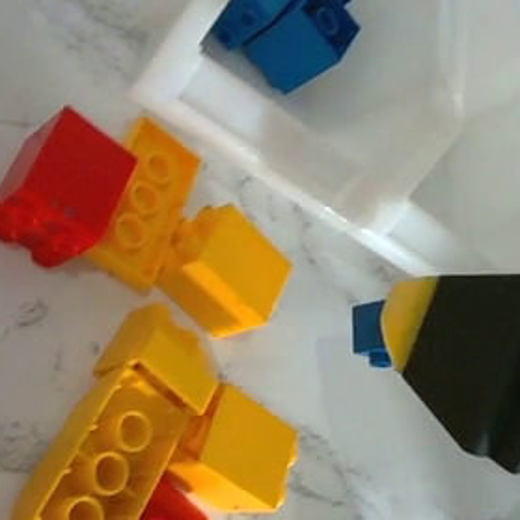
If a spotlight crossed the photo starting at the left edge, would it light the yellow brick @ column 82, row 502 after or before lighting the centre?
before

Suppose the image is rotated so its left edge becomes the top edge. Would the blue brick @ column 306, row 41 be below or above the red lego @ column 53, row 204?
below

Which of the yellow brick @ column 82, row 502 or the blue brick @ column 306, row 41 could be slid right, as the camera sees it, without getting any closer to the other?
the blue brick

